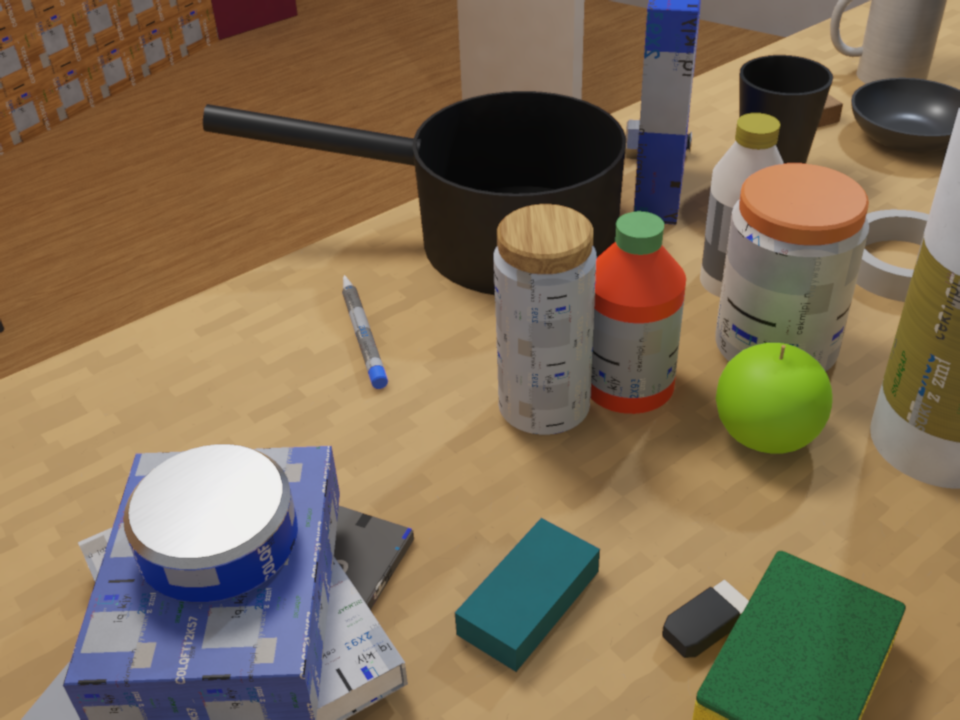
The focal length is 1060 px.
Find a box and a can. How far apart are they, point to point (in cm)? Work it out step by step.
Box: pixel (212, 642), depth ~ 51.9 cm
Can: pixel (211, 523), depth ~ 53.1 cm
Difference in the image plane ~ 5.6 cm
Depth difference = 53.1 - 51.9 = 1.2 cm
Total distance = sqrt(difference in the image plane**2 + depth difference**2) = sqrt(5.6**2 + 1.2**2) = 5.7 cm
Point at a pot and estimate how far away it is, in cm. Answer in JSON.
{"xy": [481, 159], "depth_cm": 94.1}
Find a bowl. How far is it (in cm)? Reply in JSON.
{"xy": [907, 113], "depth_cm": 103.8}
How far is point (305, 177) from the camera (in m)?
2.81
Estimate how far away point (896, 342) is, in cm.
66.4
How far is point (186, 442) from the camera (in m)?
0.73
